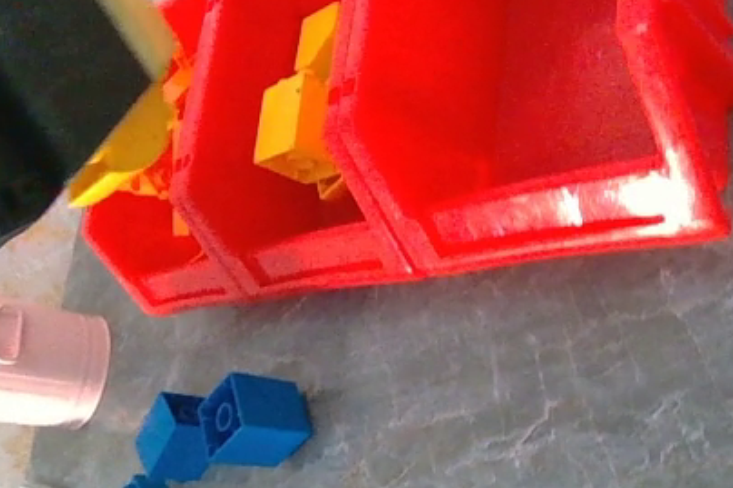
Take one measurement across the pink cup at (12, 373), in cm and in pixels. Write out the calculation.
Actual span ≈ 8.8 cm
Edges: (2, 422), (27, 303)
Span in the image = √((27 - 2)² + (422 - 303)²) = 122 px
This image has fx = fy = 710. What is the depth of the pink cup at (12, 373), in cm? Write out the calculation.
Distance = focal length · actual span / span in the image = 710 · 8.8 / 122 = 51.2 cm
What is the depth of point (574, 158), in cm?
27.6
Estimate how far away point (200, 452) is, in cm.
40.3
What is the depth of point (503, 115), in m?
0.31
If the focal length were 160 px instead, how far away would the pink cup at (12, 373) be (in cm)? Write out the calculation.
Distance = focal length · actual span / span in the image = 160 · 8.8 / 122 = 11.5 cm
